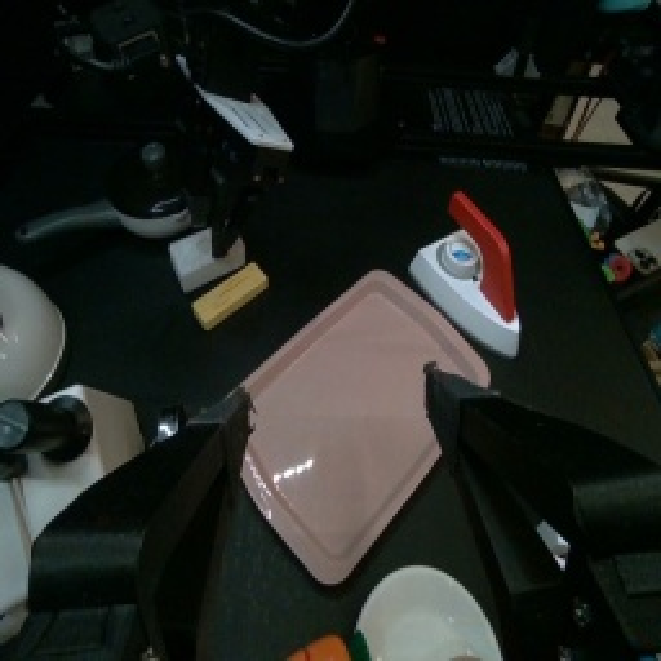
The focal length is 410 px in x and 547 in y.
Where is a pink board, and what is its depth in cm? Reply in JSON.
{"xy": [362, 362], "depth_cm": 39.0}
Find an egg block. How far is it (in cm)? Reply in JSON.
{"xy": [228, 298], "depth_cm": 41.5}
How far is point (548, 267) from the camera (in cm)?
47.3
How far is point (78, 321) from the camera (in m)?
0.403
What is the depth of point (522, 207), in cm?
52.7
